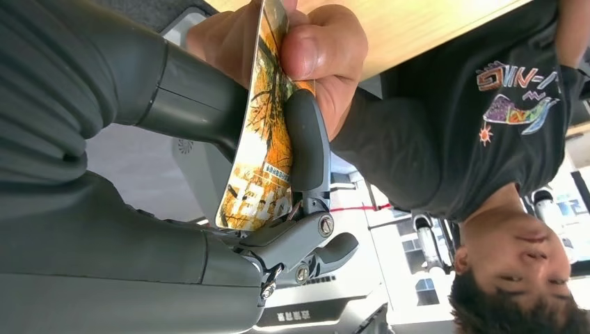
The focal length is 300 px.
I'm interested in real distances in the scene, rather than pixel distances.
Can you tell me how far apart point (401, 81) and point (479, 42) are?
0.144 m

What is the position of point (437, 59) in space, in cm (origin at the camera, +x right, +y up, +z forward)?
(26.6, 20.6, 54.9)

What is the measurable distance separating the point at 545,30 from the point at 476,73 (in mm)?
140

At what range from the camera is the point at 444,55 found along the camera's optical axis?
542 mm

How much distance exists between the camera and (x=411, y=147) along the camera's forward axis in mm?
514

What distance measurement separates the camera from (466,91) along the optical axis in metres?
0.525

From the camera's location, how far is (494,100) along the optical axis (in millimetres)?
518

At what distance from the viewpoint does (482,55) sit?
0.520 meters

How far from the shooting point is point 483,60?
52.1cm

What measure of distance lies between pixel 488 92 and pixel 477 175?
0.147 m

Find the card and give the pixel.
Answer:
[261,140]

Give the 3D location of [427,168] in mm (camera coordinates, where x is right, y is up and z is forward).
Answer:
(236, 4, 527)

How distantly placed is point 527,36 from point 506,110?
0.438 ft

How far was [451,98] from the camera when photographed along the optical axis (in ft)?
1.726

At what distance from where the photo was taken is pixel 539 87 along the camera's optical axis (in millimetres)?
518
